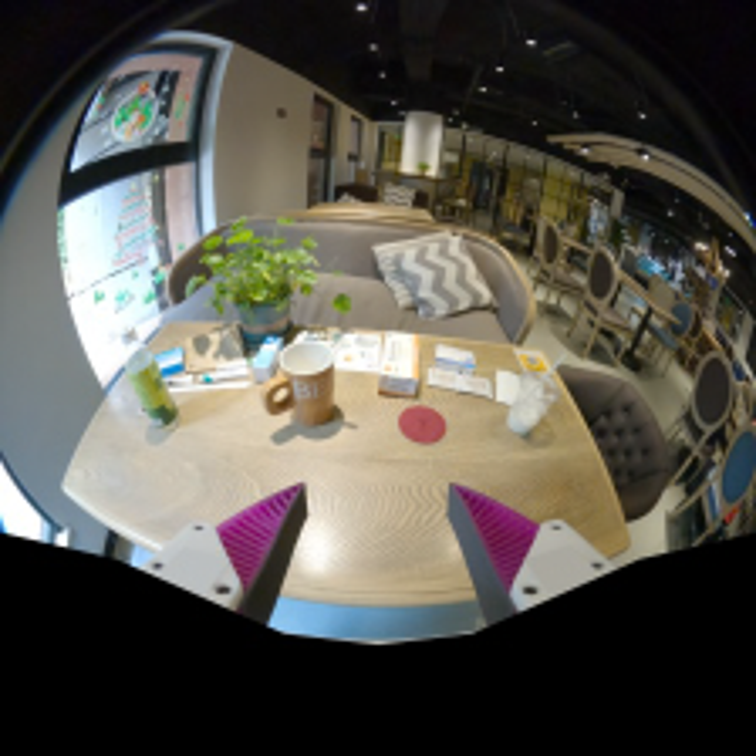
- How wide is the tan mug seen at [305, 383], so I know how far to open the claw? No need to be exact.
- Best guess: 11 centimetres.
- Can you measure the round red coaster seen at [420, 423] to the tan mug seen at [305, 383]? No need to be exact.
- About 23 centimetres.
- Tell me which of the round red coaster seen at [420, 423] and the zigzag cushion seen at [443, 278] is more distant from the lens.
- It would be the zigzag cushion.
